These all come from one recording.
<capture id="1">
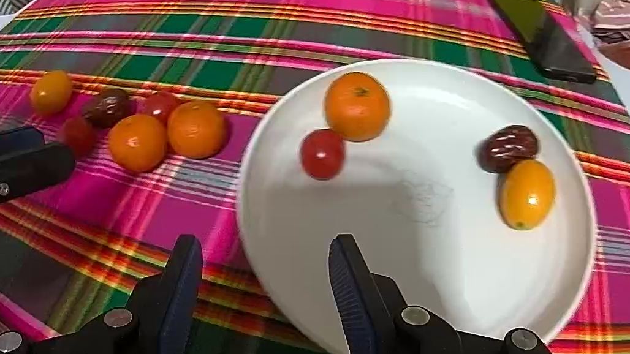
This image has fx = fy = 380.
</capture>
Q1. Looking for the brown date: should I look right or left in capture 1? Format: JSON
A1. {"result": "right"}

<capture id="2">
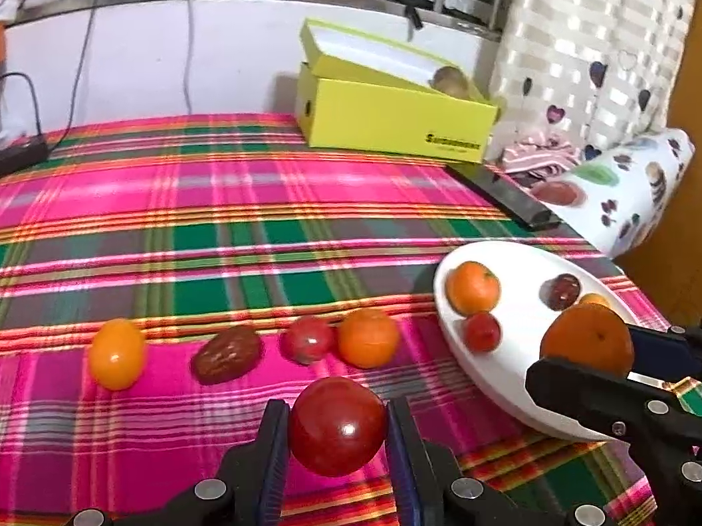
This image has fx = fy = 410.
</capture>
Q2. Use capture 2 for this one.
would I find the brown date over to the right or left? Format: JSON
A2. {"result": "left"}

